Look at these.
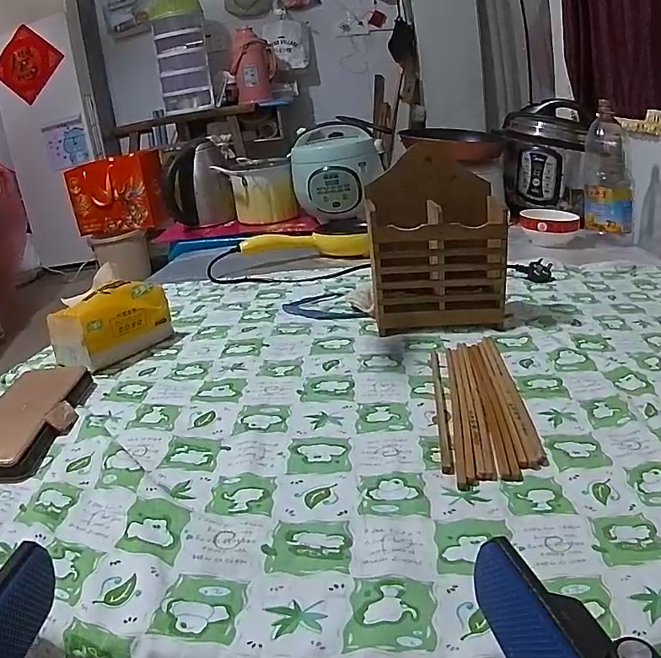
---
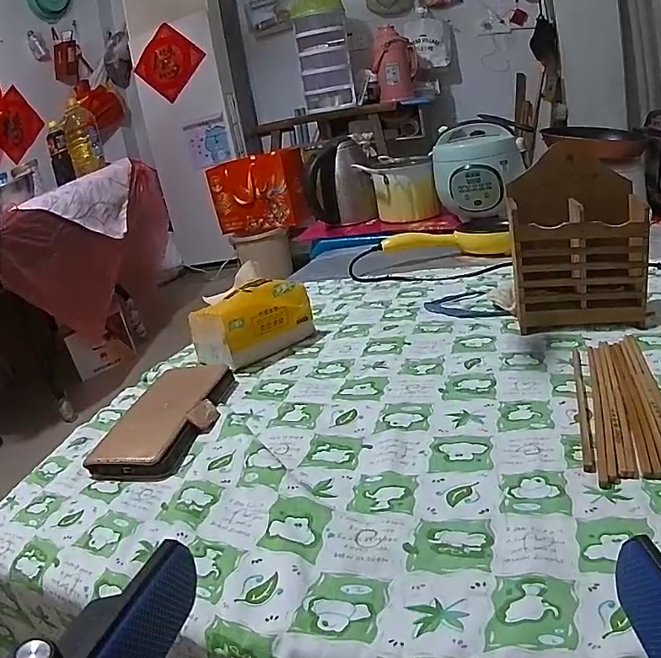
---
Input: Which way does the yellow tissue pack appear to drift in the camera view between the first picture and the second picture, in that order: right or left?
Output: Right
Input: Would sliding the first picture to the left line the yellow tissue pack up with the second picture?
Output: No
